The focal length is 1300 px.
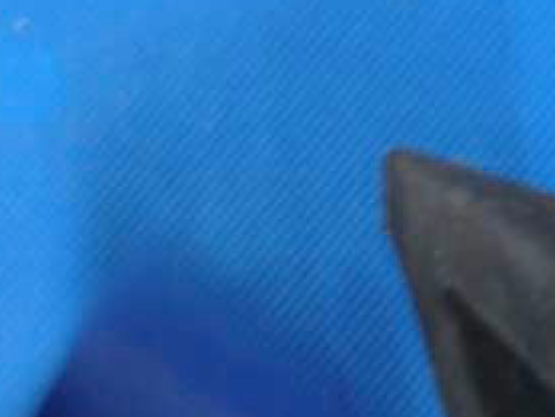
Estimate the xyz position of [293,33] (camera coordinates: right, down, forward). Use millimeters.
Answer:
(2, -27, 200)

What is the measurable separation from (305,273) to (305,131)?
0.021 meters

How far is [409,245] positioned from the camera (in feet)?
0.486

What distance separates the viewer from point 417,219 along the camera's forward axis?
0.144 m

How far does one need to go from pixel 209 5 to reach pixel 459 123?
0.138 feet

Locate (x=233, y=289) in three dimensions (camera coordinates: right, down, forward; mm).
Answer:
(-7, 12, 194)

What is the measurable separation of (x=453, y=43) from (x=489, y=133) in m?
0.015

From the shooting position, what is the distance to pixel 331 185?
196 mm

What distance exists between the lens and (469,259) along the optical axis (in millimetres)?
128

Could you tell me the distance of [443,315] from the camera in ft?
0.454

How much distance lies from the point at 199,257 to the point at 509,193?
70 millimetres

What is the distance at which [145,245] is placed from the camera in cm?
19.5

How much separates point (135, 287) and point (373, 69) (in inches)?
1.92

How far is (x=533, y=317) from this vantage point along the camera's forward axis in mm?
113

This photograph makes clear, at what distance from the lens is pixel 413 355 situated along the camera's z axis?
193 millimetres

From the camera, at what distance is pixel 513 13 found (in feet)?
0.656

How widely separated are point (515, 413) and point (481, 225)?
19 millimetres

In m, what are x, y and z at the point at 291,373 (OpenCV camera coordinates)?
(0.002, 0.024, 0.192)
